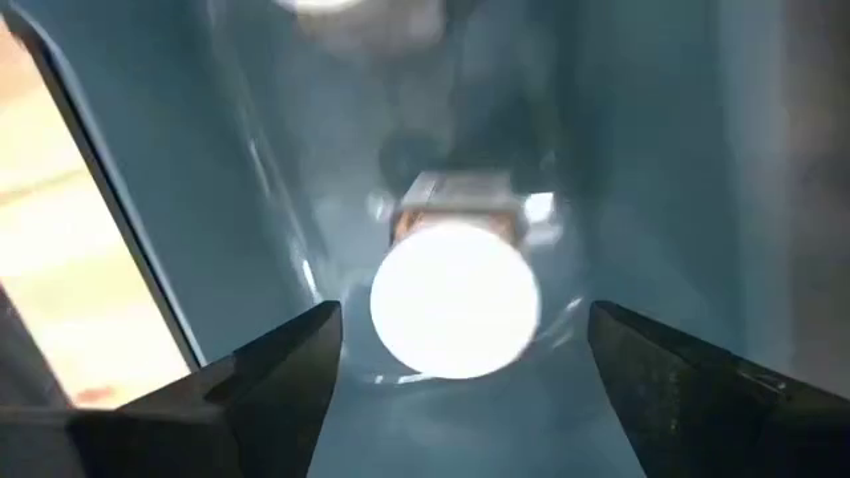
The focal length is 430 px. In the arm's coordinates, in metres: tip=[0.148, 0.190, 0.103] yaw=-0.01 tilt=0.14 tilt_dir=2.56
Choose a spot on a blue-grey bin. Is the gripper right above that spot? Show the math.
Blue-grey bin: pixel (691, 148)
Going straight down, the gripper lands at: (475, 220)
Error right in the image ≈ 0.099 m
Error up in the image ≈ 0.037 m
Image right, in the arm's axes = (cos(yaw), sin(yaw)) = (cos(-0.01), sin(-0.01)) = (1.000, -0.010)
Image up, in the arm's axes = (-sin(yaw), cos(yaw)) = (0.010, 1.000)
Move = error right × image right + error up × image up = 0.099 × (1.000, -0.010) + 0.037 × (0.010, 1.000) = (0.099, 0.036) m
New position = tip + move = (0.148, 0.190) + (0.099, 0.036) = (0.247, 0.226) m
Length of the move = √(0.099² + 0.036²) = 0.105 m
Lined up (within 0.02 m)? 0.105 ≥ 0.02, so no
